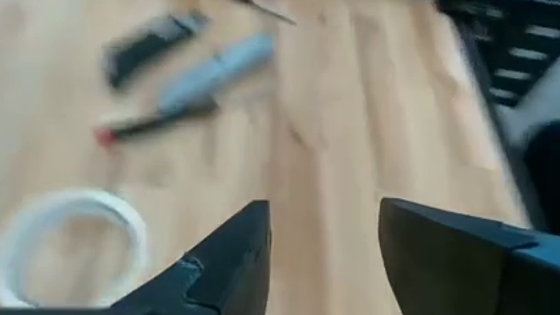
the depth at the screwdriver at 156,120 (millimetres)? 401
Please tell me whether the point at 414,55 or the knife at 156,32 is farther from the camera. point at 414,55
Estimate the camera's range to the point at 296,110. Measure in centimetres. 44.5
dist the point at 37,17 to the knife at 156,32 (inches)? 5.0
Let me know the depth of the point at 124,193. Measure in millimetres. 361
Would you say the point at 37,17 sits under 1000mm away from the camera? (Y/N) Y
